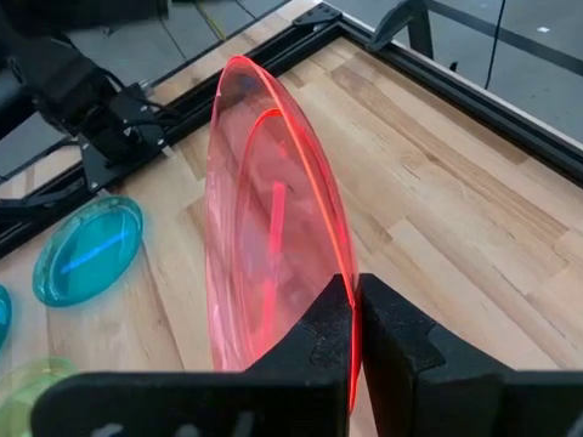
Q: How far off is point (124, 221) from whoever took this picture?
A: 52.0 cm
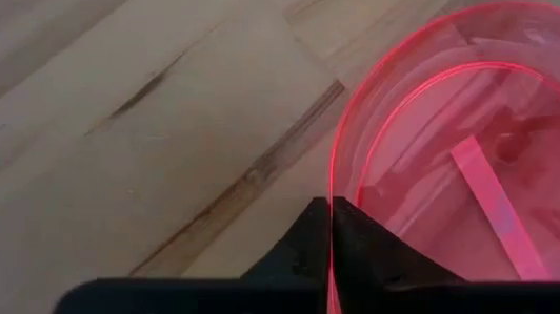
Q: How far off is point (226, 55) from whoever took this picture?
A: 11.0 cm
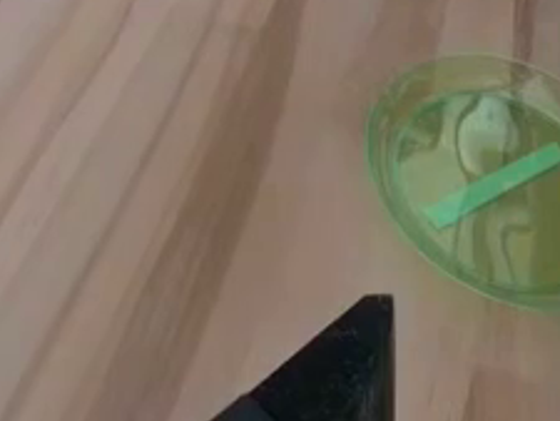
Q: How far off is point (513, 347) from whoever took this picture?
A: 34.8 cm
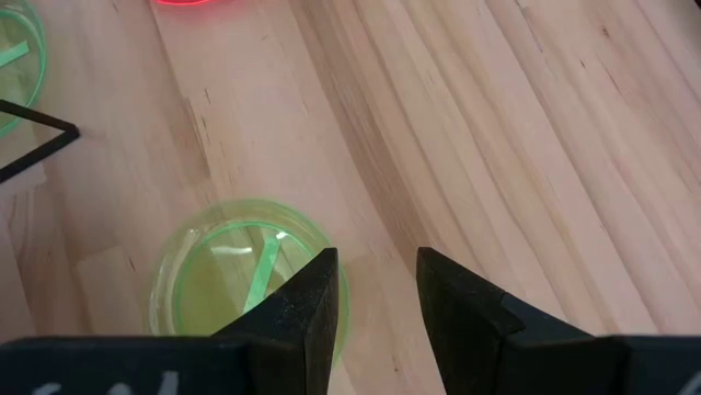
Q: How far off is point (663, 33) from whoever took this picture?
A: 26.1 cm
